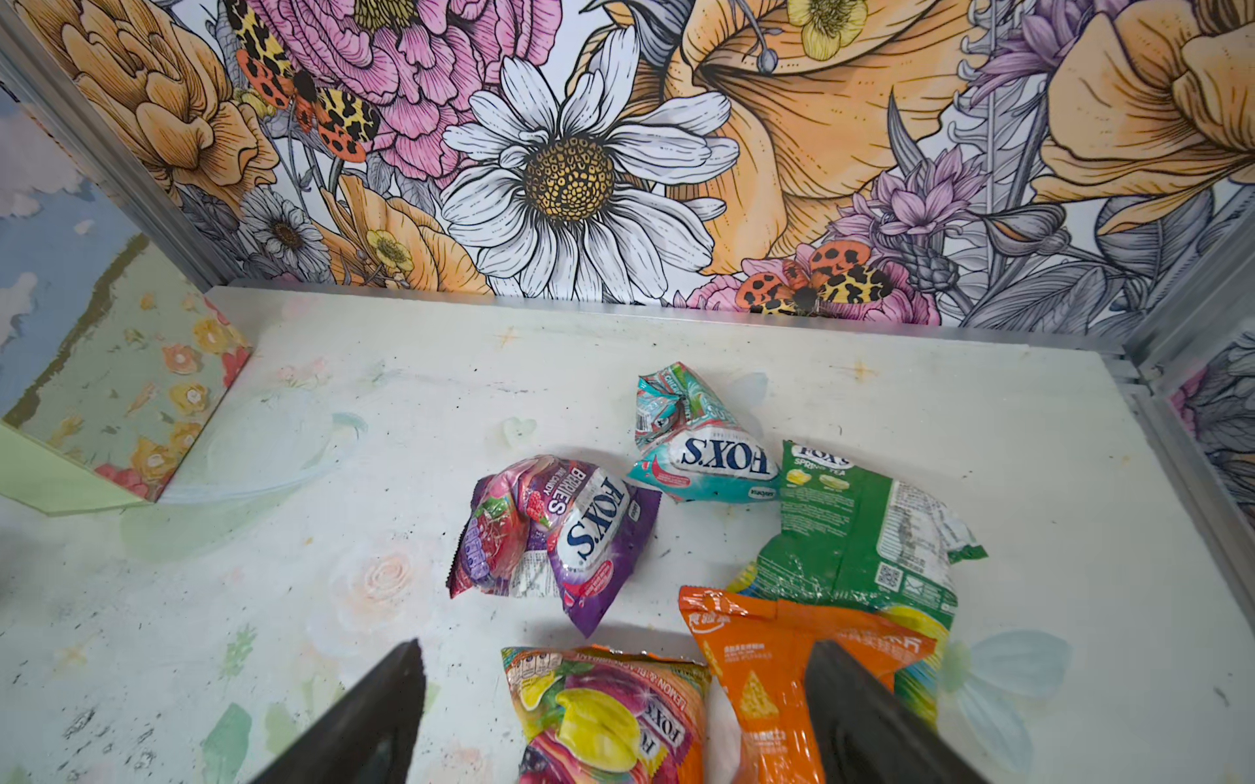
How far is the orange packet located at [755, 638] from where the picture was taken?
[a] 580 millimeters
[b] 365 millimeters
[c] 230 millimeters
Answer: c
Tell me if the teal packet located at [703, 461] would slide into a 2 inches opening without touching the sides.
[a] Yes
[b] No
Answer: b
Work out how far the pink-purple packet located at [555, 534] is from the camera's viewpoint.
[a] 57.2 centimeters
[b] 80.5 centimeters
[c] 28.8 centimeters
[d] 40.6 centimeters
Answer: c
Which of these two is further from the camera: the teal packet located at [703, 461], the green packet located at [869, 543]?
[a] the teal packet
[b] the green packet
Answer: a
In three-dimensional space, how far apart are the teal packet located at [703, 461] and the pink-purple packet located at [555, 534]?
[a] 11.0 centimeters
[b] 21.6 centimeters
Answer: a
